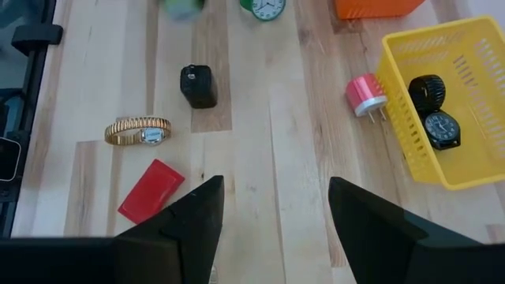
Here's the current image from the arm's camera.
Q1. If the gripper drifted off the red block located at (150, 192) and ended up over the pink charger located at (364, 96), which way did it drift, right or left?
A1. Right.

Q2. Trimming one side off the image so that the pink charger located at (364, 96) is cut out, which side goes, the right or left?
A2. Right.

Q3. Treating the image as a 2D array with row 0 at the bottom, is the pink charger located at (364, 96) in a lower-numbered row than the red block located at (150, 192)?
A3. No.

